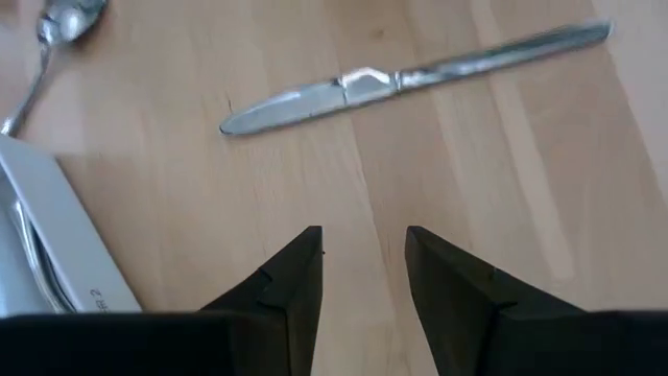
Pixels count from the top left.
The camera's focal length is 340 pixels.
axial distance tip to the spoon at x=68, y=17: 0.19 meters
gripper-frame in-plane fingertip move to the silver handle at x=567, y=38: right: 0.12 meters; up: 0.07 meters
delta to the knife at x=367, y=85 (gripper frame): right: 0.01 meters; up: 0.04 meters; forward: 0.12 meters
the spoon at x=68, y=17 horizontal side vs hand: left
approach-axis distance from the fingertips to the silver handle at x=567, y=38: 0.11 meters
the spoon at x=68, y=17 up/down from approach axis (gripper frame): up: 0.09 meters
